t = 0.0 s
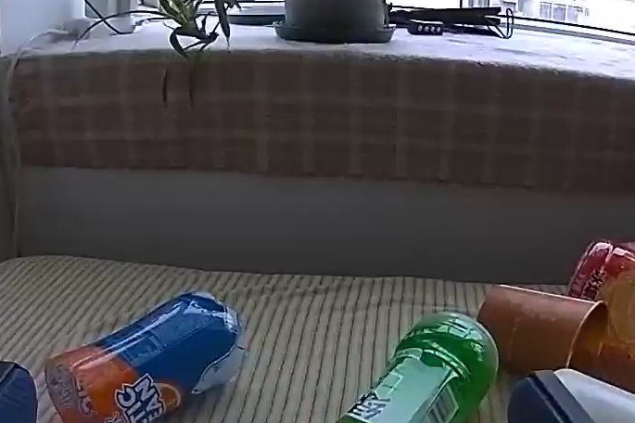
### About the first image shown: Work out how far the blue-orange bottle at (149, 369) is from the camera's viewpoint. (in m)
0.311

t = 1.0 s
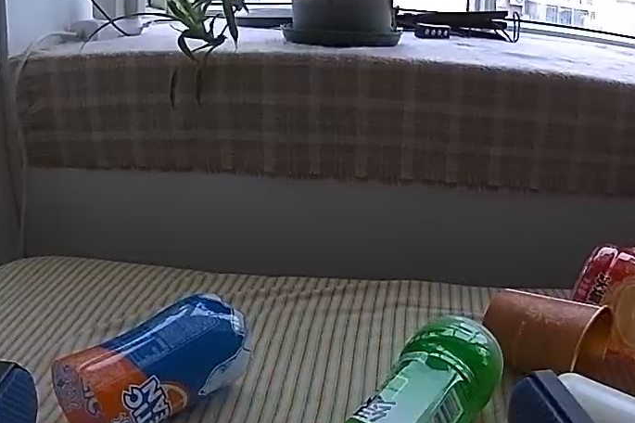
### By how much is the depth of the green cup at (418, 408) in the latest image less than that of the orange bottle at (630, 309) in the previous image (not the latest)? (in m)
0.069

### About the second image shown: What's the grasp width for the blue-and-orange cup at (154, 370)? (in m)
0.058

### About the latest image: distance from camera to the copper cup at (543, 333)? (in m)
0.343

